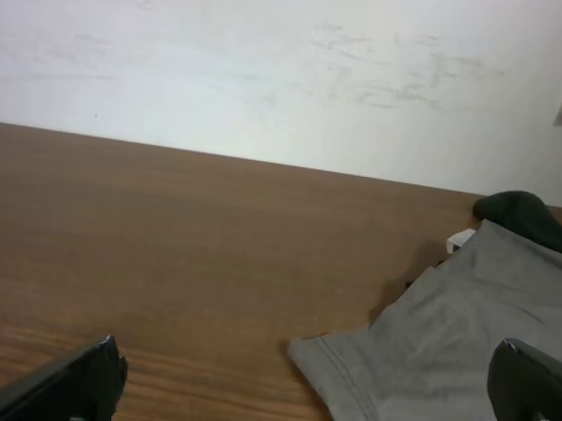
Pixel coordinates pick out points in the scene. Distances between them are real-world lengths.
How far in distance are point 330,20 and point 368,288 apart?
373 millimetres

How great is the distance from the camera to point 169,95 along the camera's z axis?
614mm

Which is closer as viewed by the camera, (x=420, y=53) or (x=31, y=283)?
(x=31, y=283)

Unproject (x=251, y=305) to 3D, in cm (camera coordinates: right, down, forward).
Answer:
(-2.6, 8.5, 35.6)

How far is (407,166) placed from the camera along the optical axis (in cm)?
62.2

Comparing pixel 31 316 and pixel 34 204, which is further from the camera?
pixel 34 204

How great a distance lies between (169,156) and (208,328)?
0.365 metres

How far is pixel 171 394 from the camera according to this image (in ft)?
0.901

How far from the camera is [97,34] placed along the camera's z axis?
581 mm

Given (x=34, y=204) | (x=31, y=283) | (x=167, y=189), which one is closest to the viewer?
(x=31, y=283)

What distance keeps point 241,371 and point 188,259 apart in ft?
0.480

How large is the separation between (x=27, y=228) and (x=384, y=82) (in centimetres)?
48.5

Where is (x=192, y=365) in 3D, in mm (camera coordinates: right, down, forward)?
(-65, 115, 296)

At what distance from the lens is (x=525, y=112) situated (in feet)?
1.842

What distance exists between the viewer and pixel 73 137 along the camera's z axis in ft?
2.143

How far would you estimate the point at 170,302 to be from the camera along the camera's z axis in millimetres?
352

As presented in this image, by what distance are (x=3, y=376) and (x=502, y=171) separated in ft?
2.156

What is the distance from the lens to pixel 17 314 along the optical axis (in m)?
0.326

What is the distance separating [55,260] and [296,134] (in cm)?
37.2

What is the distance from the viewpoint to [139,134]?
0.649m

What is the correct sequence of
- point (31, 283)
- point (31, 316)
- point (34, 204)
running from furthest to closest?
point (34, 204)
point (31, 283)
point (31, 316)

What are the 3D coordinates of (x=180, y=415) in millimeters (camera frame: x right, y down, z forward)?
(-66, 134, 262)

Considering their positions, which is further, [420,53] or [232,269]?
[420,53]
